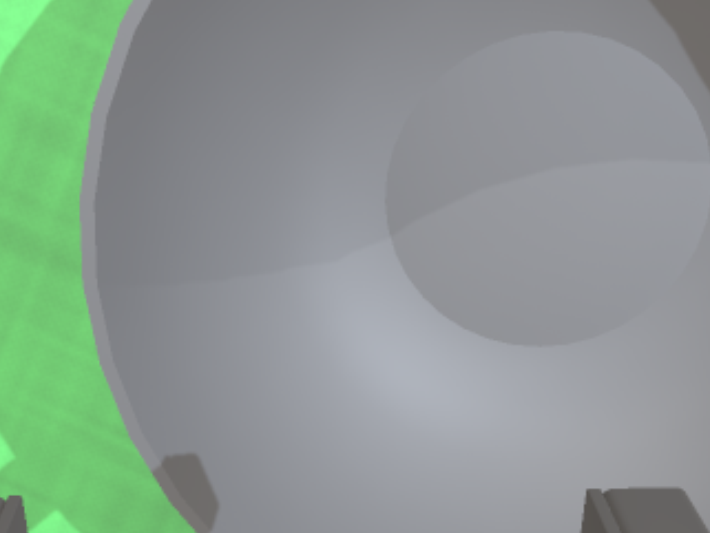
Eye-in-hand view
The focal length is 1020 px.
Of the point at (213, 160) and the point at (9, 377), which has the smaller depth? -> The point at (213, 160).
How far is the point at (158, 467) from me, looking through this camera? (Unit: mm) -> 214 mm.
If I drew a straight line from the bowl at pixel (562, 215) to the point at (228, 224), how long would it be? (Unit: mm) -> 85 mm.
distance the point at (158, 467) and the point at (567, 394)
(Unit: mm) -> 116 mm.
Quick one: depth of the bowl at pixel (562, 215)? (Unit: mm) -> 264 mm.
